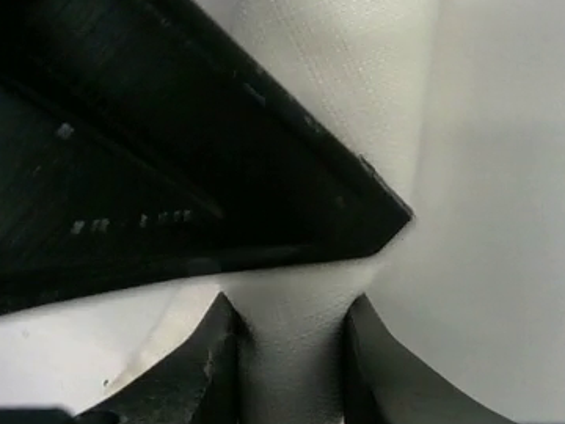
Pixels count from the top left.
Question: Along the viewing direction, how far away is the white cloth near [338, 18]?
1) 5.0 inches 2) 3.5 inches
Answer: 1

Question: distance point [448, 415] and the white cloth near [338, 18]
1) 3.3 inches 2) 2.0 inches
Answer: 1

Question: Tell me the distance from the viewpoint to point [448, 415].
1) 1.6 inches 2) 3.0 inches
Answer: 2

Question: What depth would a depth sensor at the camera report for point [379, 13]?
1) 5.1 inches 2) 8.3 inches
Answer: 1

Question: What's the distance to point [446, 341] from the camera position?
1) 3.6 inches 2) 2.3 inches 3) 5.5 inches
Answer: 3

